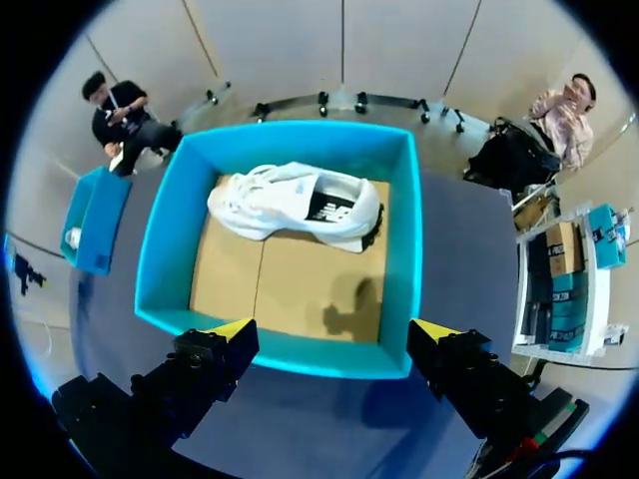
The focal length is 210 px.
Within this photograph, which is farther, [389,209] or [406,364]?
[389,209]

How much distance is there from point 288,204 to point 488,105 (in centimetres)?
198.6

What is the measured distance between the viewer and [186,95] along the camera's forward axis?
1.36 m

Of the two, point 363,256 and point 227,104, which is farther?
point 227,104

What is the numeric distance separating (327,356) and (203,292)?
0.27 metres

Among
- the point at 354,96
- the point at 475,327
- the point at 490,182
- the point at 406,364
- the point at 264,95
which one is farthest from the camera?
the point at 354,96

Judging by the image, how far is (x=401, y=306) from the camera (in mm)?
228

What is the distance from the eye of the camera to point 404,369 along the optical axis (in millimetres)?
177

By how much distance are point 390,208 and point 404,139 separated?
0.12m

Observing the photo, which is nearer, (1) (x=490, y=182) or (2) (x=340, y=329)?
(2) (x=340, y=329)

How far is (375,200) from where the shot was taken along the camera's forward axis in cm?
25.4

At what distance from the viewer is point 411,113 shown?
140.6 centimetres

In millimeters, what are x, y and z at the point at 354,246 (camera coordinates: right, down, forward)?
(34, 2, 327)

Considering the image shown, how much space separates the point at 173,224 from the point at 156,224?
0.04 metres

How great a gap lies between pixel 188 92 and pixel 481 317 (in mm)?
2692

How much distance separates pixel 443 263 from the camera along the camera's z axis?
339mm

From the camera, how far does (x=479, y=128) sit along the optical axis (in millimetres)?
1376

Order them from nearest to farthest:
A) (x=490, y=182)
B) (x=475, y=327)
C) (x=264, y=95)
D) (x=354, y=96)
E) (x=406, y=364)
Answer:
(x=406, y=364)
(x=475, y=327)
(x=490, y=182)
(x=264, y=95)
(x=354, y=96)

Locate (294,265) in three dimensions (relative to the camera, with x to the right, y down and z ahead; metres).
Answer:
(-0.065, 0.034, 0.341)

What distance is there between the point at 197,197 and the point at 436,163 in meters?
1.45

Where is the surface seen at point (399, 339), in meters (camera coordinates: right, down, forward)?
(0.074, 0.105, 0.210)

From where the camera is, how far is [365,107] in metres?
1.42

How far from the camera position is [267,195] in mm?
268
